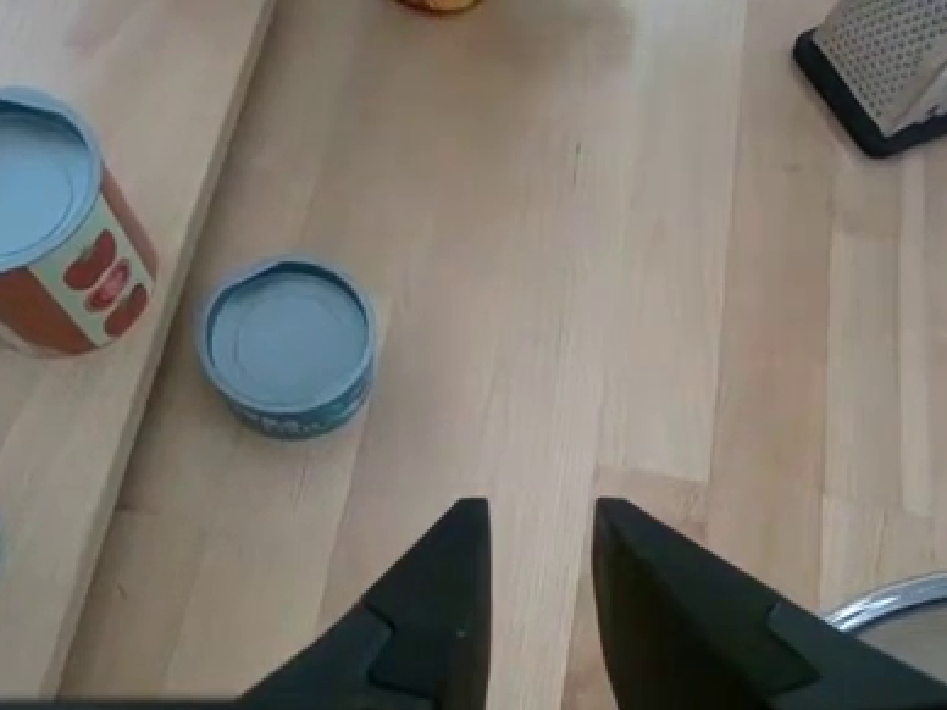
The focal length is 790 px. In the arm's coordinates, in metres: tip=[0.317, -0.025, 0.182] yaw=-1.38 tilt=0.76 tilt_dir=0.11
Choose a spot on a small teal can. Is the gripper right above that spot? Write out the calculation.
Small teal can: pixel (286, 328)
Where the gripper would land: (458, 671)
Error right in the image ~ -0.068 m
Error up in the image ~ 0.121 m
Image right, in the arm's axes = (cos(yaw), sin(yaw)) = (cos(-1.38), sin(-1.38)) = (0.190, -0.982)
Image up, in the arm's axes = (-sin(yaw), cos(yaw)) = (0.982, 0.190)
Move = error right * image right + error up * image up = -0.068 * (0.190, -0.982) + 0.121 * (0.982, 0.190) = (0.106, 0.090) m
New position = tip + move = (0.317, -0.025) + (0.106, 0.090) = (0.423, 0.065) m
Distance to move = sqrt(0.106**2 + 0.090**2) = 0.139 m
Lined up (within 0.02 m)? 0.139 >= 0.02, so no
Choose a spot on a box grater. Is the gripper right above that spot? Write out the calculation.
Box grater: pixel (938, 50)
Where the gripper would land: (458, 671)
Error right in the image ~ 0.197 m
Error up in the image ~ 0.247 m
Image right, in the arm's axes = (cos(yaw), sin(yaw)) = (cos(-1.38), sin(-1.38)) = (0.190, -0.982)
Image up, in the arm's axes = (-sin(yaw), cos(yaw)) = (0.982, 0.190)
Move = error right * image right + error up * image up = 0.197 * (0.190, -0.982) + 0.247 * (0.982, 0.190) = (0.280, -0.147) m
New position = tip + move = (0.317, -0.025) + (0.280, -0.147) = (0.597, -0.172) m
Distance to move = sqrt(0.280**2 + (-0.147)**2) = 0.316 m
Lined up (within 0.02 m)? 0.316 >= 0.02, so no
